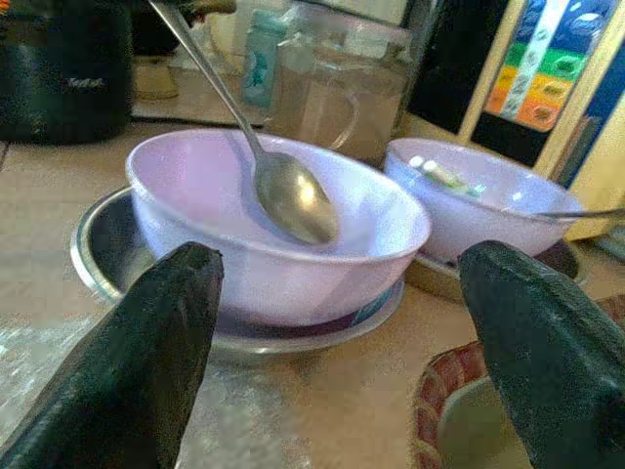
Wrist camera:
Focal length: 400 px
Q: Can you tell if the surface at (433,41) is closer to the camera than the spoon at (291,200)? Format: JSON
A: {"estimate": false}
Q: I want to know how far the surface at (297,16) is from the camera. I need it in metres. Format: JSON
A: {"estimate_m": 0.375}
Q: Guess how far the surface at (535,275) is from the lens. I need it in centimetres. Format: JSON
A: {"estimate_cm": 7.5}
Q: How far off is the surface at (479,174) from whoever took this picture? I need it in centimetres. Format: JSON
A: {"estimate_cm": 34.0}
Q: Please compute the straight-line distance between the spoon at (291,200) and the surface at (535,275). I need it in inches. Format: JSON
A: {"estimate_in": 6.5}
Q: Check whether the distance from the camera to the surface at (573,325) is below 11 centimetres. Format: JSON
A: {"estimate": true}
